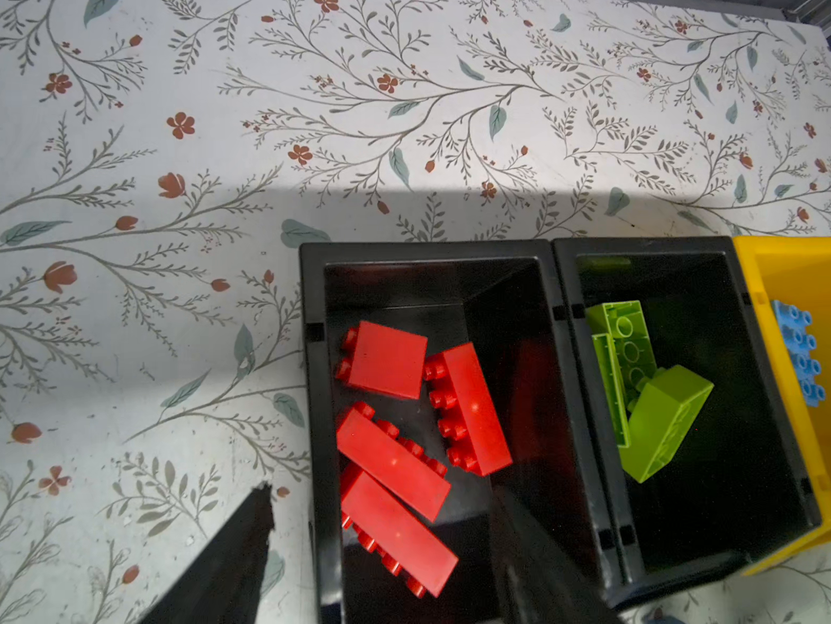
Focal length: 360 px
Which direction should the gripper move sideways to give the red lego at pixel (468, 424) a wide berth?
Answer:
Left
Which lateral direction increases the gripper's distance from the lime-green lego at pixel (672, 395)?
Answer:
Left
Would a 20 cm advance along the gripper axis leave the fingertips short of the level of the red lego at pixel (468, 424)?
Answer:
No
